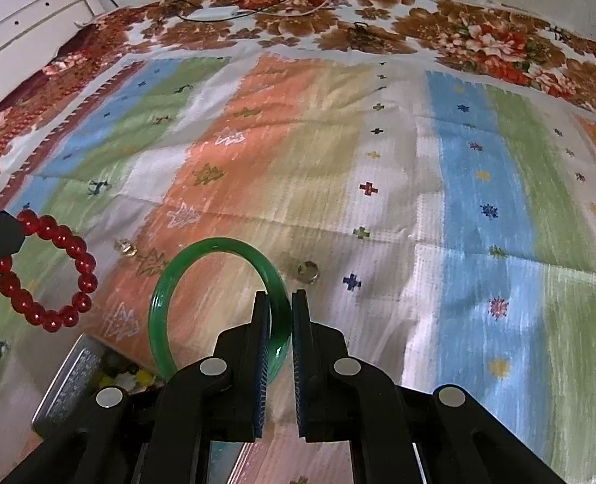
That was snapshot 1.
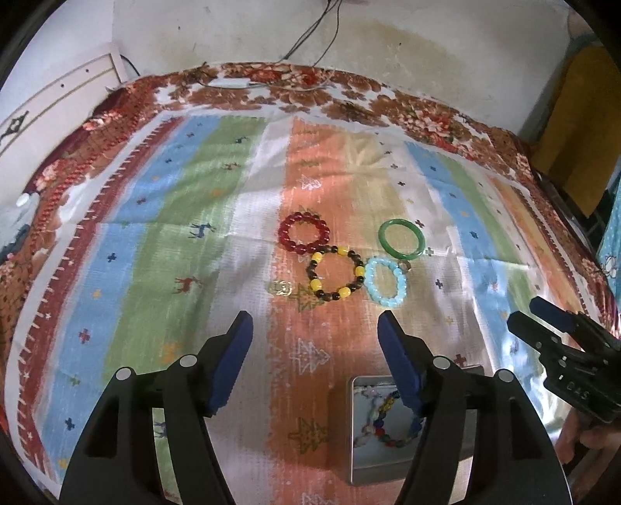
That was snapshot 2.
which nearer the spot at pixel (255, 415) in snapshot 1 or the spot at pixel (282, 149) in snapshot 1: spot at pixel (255, 415) in snapshot 1
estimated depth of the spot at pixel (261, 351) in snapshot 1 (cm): 8.9
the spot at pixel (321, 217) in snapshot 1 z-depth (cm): 33.6
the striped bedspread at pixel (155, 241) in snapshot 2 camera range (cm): 26.9
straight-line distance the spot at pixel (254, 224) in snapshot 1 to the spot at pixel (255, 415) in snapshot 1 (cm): 27.7
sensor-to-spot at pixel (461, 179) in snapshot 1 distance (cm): 35.7
